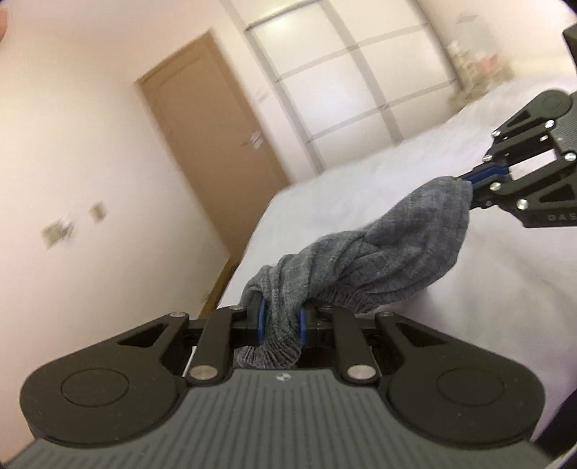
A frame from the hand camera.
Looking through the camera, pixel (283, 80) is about 2.50 metres away.
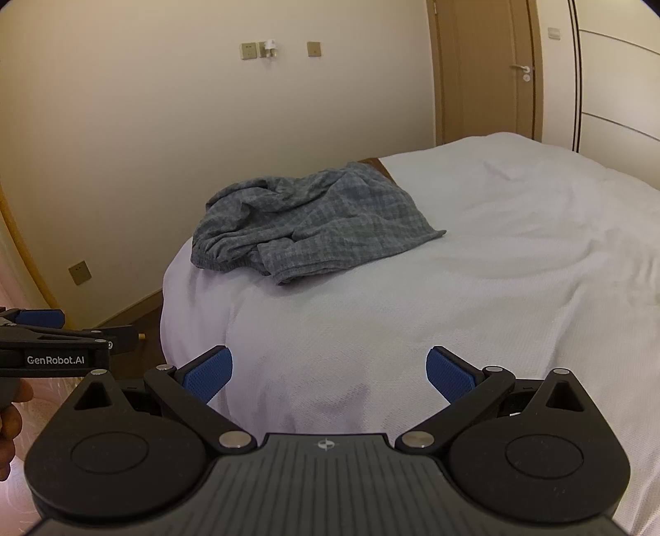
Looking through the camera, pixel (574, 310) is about 0.28 metres away.
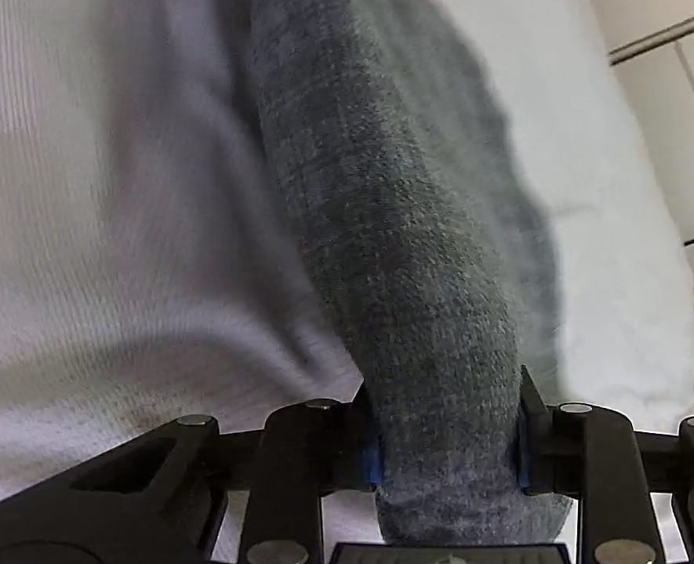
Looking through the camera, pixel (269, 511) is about 0.07 metres away.
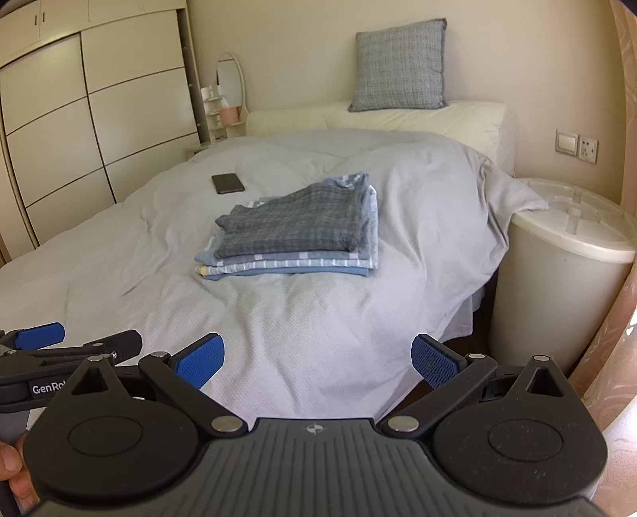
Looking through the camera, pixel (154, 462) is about 0.04 metres away.
